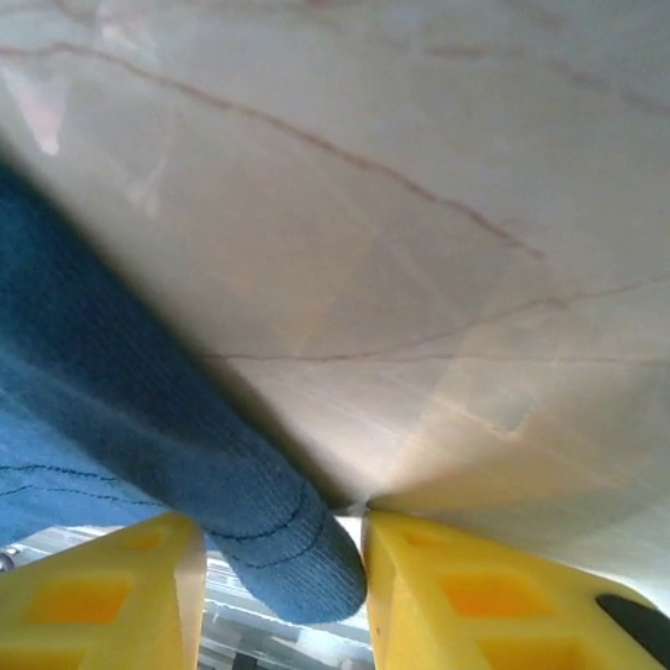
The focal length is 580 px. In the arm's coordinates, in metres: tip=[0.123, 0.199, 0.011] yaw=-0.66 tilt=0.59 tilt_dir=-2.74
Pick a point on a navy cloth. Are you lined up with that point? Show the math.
Navy cloth: at (47, 370)
Where the gripper would land: (281, 537)
Offset right in the picture ≈ -0.023 m
Offset up in the picture ≈ 0.046 m
Picture right, in the arm's axes = (cos(yaw), sin(yaw)) = (cos(-0.66), sin(-0.66)) = (0.790, -0.613)
Picture up, in the arm's axes = (-sin(yaw), cos(yaw)) = (0.613, 0.790)
Move = offset right × picture right + offset up × picture up = -0.023 × (0.790, -0.613) + 0.046 × (0.613, 0.790) = (0.010, 0.050) m
New position = tip + move = (0.123, 0.199) + (0.010, 0.050) = (0.133, 0.249) m
Length of the move = √(0.010² + 0.050²) = 0.051 m
Lined up (within 0.02 m)? 0.051 ≥ 0.02, so no
